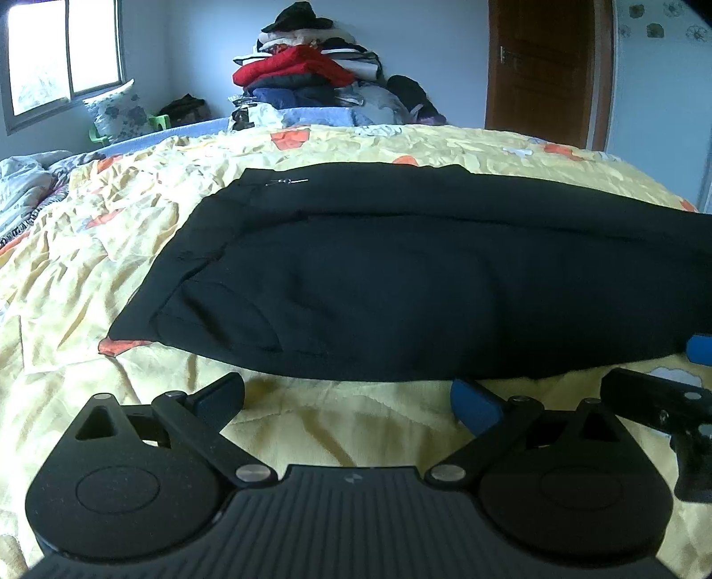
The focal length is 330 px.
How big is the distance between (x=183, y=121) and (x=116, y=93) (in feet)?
2.173

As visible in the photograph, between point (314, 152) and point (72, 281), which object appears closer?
point (72, 281)

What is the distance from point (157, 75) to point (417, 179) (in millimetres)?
2887

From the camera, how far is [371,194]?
0.953 ft

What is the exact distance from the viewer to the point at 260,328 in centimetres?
18.1

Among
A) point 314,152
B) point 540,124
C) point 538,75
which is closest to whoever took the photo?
point 314,152

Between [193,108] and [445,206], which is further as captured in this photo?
[193,108]

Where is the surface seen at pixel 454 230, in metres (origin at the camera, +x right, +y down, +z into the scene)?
(0.084, -0.058, 0.264)

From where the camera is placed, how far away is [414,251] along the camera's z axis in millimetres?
235

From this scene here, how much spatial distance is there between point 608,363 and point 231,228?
30.4 cm

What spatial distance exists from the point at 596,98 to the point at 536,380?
8.744ft

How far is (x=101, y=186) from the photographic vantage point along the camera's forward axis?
1.560 feet

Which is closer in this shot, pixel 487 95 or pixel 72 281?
pixel 72 281

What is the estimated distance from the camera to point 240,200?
0.309 m

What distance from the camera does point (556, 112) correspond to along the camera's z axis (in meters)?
1.817

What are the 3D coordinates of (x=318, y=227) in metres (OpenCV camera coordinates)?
(-0.030, -0.061, 0.274)

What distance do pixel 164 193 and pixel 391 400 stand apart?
0.423 meters

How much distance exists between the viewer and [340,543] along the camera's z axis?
4.2 centimetres

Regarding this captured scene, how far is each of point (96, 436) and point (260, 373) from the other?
99mm

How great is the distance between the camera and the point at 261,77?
5.042ft

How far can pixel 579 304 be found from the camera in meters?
0.186

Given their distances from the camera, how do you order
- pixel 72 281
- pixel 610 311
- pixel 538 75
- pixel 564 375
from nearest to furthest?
pixel 564 375
pixel 610 311
pixel 72 281
pixel 538 75

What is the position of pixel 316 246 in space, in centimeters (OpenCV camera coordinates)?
(-2.9, -3.9, 24.7)
